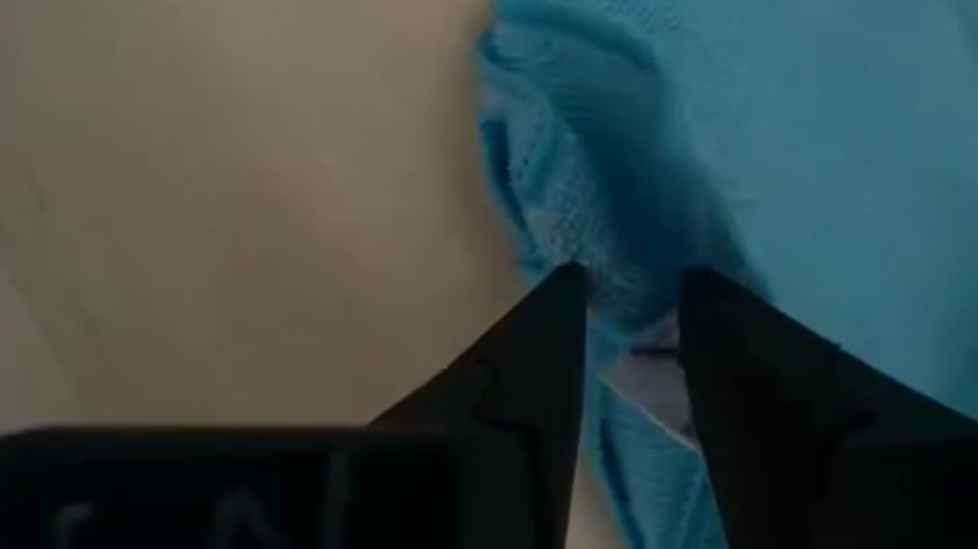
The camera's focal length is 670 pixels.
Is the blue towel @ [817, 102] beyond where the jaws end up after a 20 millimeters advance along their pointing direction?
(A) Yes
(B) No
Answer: (A)
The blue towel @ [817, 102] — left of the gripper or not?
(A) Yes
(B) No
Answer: (B)
